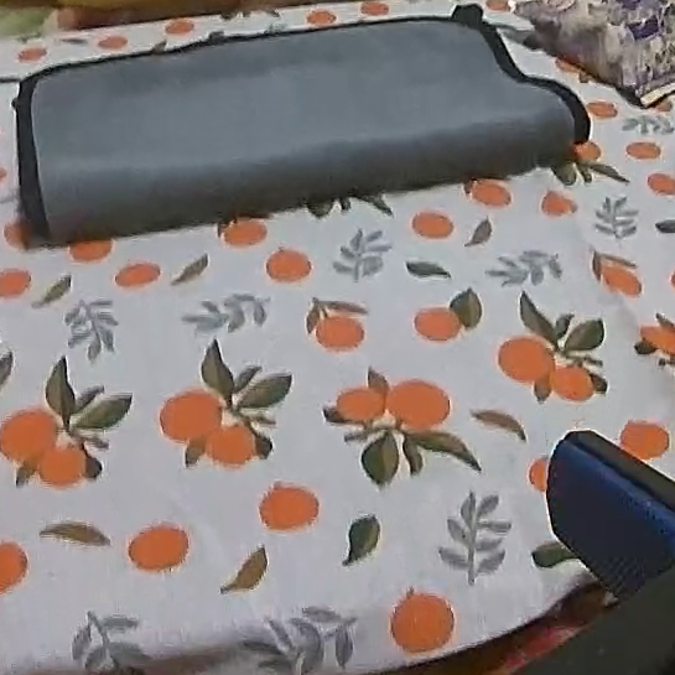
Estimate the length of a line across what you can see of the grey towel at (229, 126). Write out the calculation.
Actual span ≈ 30.6 cm
Edge pixels: (16, 160), (544, 77)
Span in the image = sqrt((544 - 16)^2 + (160 - 77)^2) = 534 px
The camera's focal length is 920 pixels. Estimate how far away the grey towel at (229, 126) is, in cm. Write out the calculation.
Depth = focal length * actual span / span in the image = 920 * 30.6 / 534 = 52.7 cm
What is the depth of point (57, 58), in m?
0.60
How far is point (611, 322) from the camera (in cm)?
37.7
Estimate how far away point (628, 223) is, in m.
0.44
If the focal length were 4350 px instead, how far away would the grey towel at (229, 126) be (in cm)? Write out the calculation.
Depth = focal length * actual span / span in the image = 4350 * 30.6 / 534 = 249.3 cm
